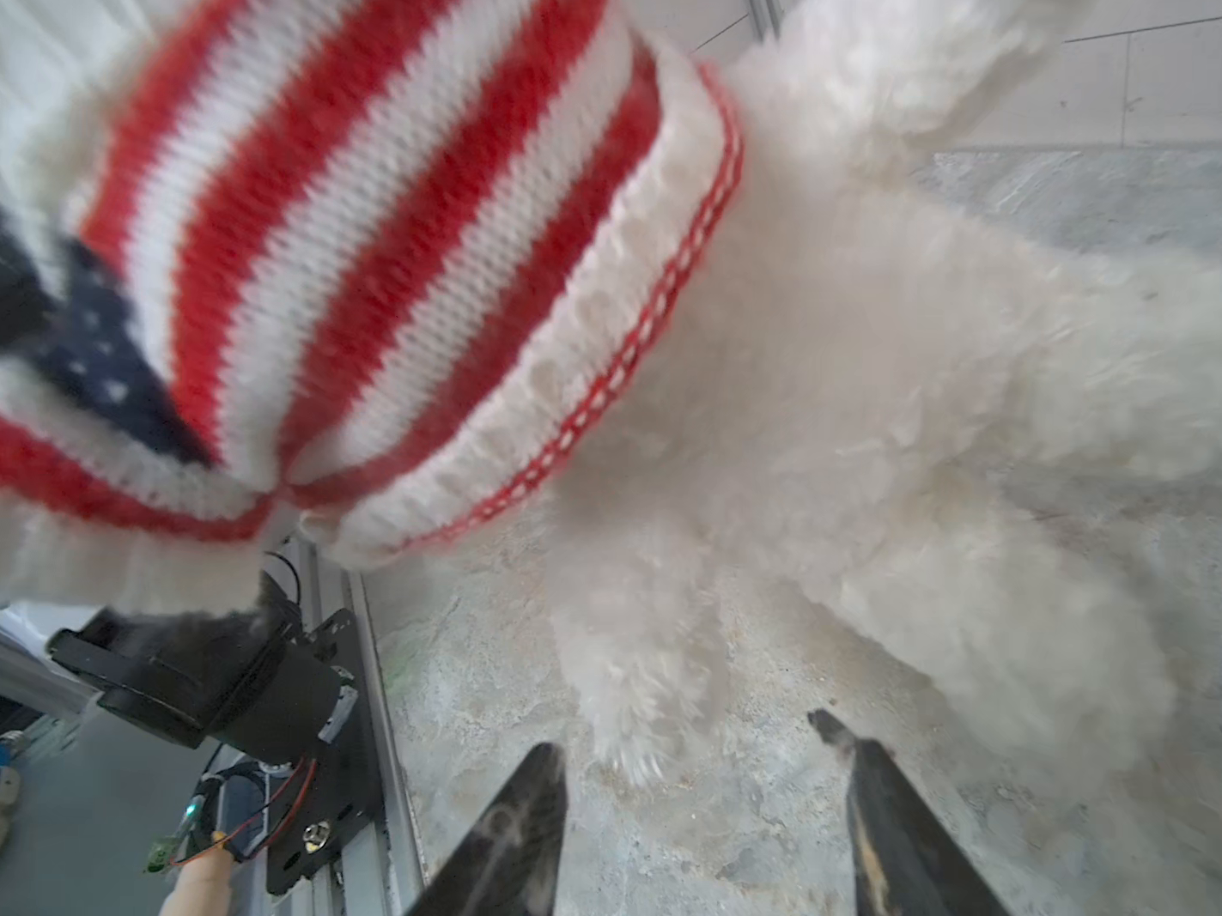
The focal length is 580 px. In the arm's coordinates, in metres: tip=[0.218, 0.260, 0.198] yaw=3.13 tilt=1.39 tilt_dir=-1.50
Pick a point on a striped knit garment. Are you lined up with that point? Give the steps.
Striped knit garment: at (390, 199)
Spot straight below the gripper: below the image
Gap right in the image ≈ -0.004 m
Gap up in the image ≈ 0.034 m
Image right, in the arm's axes = (cos(yaw), sin(yaw)) = (cos(3.13), sin(3.13)) = (-1.000, 0.012)
Image up, in the arm's axes = (-sin(yaw), cos(yaw)) = (-0.012, -1.000)
Move = gap right × image right + gap up × image up = -0.004 × (-1.000, 0.012) + 0.034 × (-0.012, -1.000) = (0.004, -0.034) m
New position = tip + move = (0.218, 0.260) + (0.004, -0.034) = (0.222, 0.226) m
Length of the move = √(0.004² + (-0.034)²) = 0.034 m
Lined up (within 0.02 m)? 0.034 ≥ 0.02, so no
